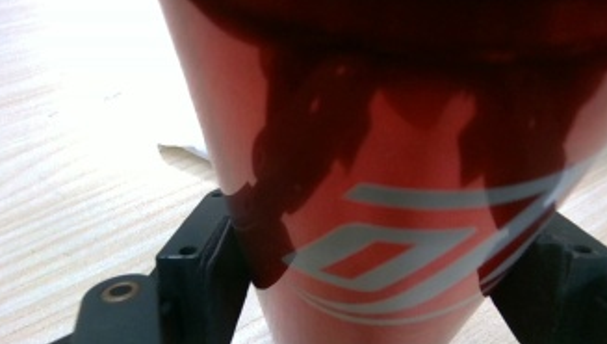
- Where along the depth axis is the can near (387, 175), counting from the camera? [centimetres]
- approx. 4.5cm
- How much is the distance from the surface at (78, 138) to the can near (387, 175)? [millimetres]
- approx. 224mm
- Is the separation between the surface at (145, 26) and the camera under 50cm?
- yes
